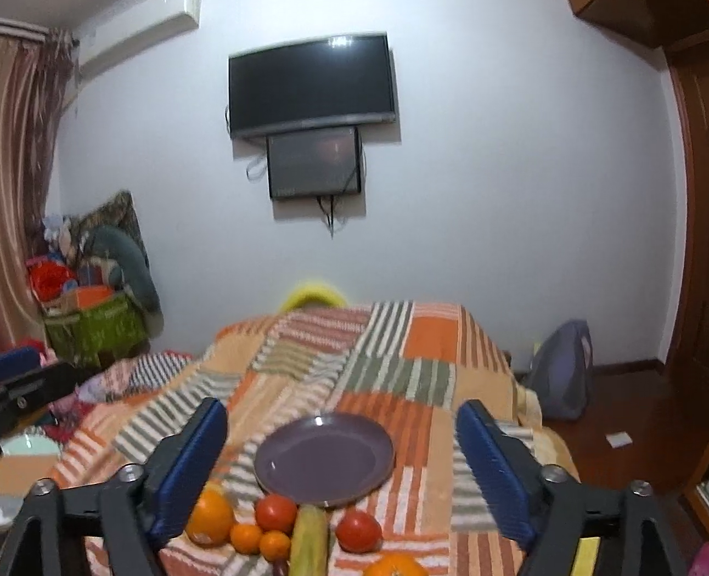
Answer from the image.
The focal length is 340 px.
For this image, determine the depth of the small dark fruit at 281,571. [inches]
About 9.2 inches from the camera.

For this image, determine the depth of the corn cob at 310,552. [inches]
About 9.6 inches from the camera.

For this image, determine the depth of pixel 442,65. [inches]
About 49.9 inches from the camera.

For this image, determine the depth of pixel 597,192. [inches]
About 52.1 inches from the camera.

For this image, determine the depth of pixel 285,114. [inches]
About 51.5 inches from the camera.

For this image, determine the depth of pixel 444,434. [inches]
About 17.9 inches from the camera.

